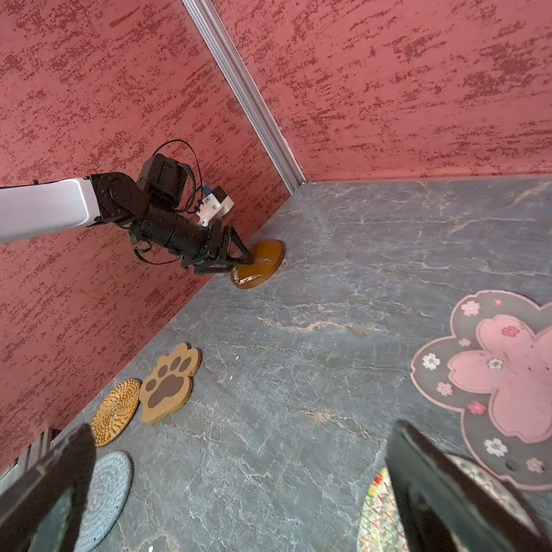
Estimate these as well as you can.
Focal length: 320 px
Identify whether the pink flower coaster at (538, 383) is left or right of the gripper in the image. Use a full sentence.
The lateral correction needed for the pink flower coaster at (538, 383) is to the right.
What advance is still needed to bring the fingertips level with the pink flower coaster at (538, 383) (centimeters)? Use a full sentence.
Along the gripper's pointing direction, the pink flower coaster at (538, 383) lies ahead of the fingertips by 10.4 cm.
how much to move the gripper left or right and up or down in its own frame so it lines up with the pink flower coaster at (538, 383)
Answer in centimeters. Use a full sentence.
To line the gripper up with the pink flower coaster at (538, 383) in its own frame, it should move 22.1 cm to the right and 8.9 cm down.
